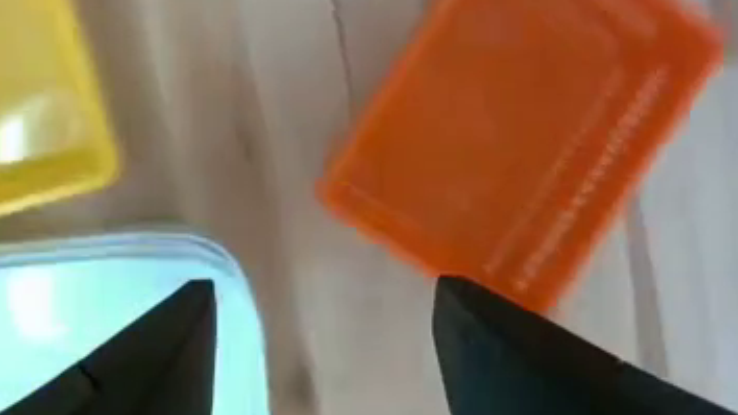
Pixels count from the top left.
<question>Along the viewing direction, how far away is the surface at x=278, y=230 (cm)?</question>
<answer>I'd say 32.9 centimeters.</answer>
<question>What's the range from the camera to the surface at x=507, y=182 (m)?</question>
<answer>Roughly 0.353 meters from the viewpoint.</answer>
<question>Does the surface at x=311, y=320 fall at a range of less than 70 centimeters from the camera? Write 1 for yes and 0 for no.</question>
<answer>1</answer>
